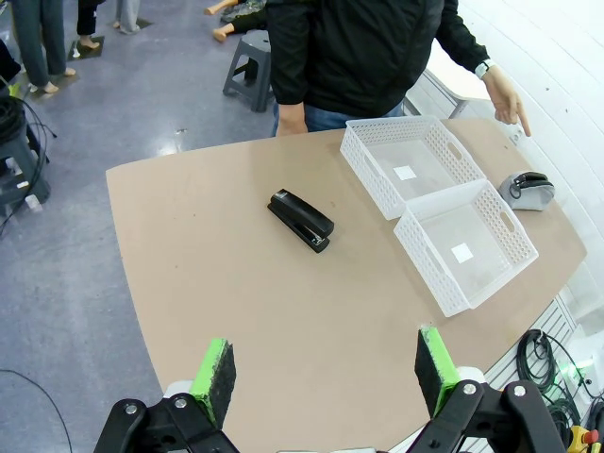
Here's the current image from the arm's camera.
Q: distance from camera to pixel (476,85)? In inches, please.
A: approx. 46.2 in
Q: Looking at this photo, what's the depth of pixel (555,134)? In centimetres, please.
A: approx. 151.4 cm
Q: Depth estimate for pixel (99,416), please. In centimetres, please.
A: approx. 101.9 cm
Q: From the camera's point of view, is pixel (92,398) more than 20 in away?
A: yes
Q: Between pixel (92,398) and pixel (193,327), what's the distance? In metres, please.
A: approx. 1.036 m
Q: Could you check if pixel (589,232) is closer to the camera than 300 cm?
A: yes
